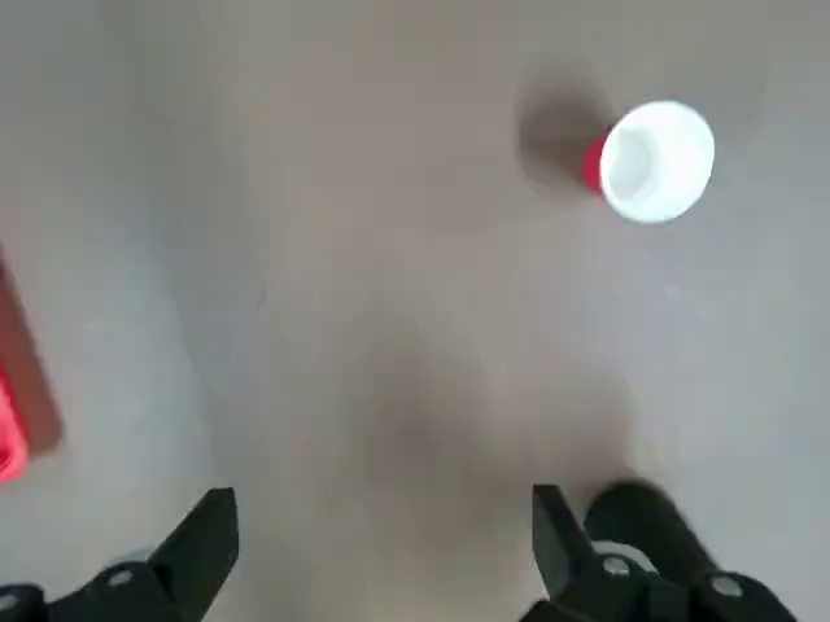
From the jaws, how far left or right is the red cup at [649, 161]?
1: right: 19.6 cm
2: left: 19.6 cm
-> 1: right: 19.6 cm
How far is the red cup at [649, 161] beyond where the jaws currently end, along the gripper axis?
1: 2.7 cm
2: 12.6 cm
3: 5.9 cm
4: 27.0 cm
-> 4: 27.0 cm
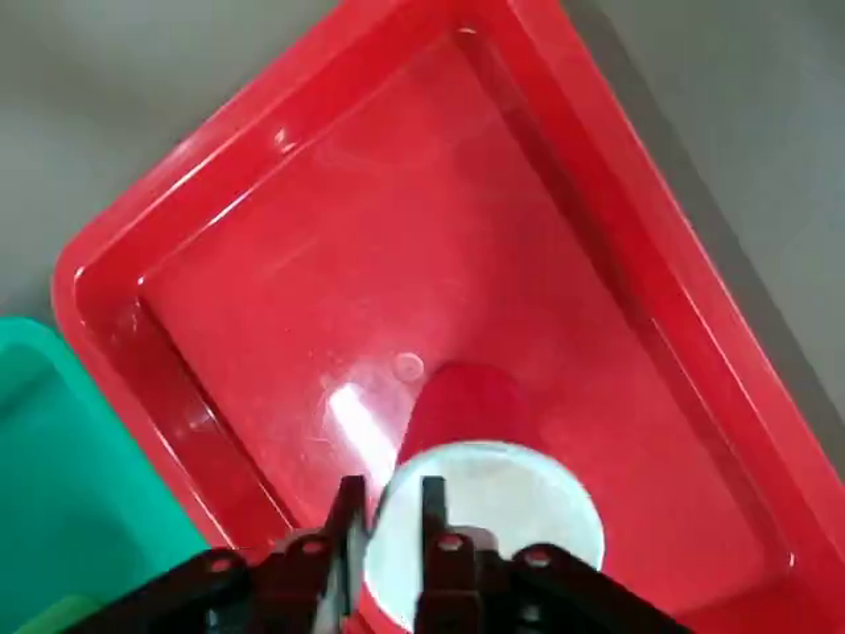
From the jaws, how far left or right is the red cup at [469, 462]?
1: left: 2.2 cm
2: right: 2.2 cm
-> 2: right: 2.2 cm
